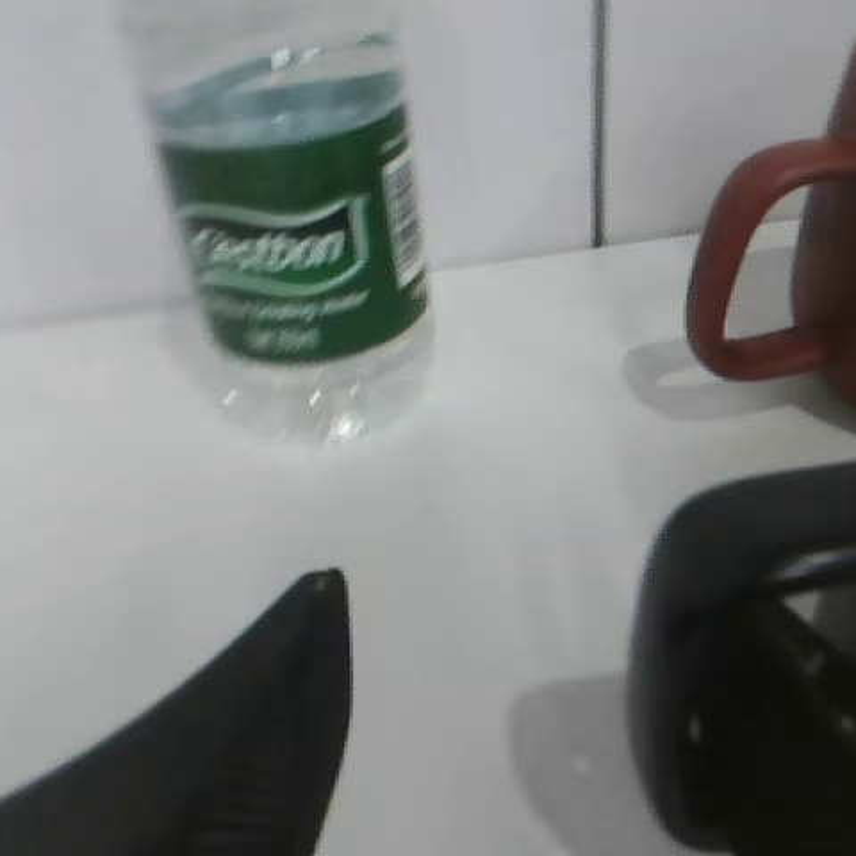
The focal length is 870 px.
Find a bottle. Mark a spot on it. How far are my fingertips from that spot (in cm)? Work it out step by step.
Where the fingertips would meet: pixel (520, 652), depth ~ 12.0 cm
Bottle: pixel (275, 97), depth ~ 17.2 cm
Forward = object depth - fingertip depth = 17.2 - 12.0 = 5.2 cm
Right of the fingertips ~ -4.7 cm
Down from the fingertips ~ -9.3 cm
Total distance = sqrt(forward**2 + right**2 + down**2) = sqrt(5.2**2 + (-4.7)**2 + (-9.3)**2) = 11.6 cm
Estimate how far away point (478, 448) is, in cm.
20.9
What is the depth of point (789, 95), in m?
0.286
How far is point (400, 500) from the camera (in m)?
0.196
